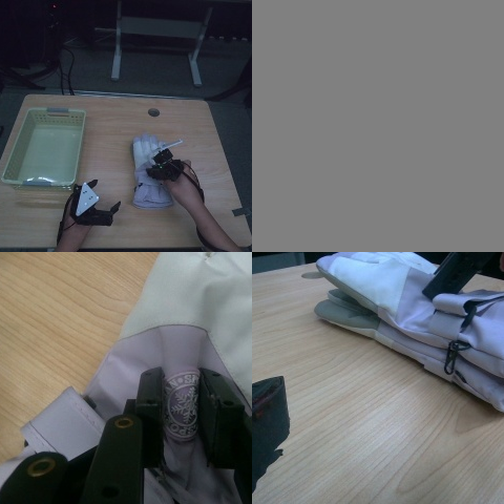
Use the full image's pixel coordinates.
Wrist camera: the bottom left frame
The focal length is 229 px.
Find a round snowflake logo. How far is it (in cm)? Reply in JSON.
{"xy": [182, 410], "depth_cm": 10.0}
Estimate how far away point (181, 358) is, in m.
0.118
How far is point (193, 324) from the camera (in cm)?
14.6
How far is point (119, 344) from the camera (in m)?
0.156
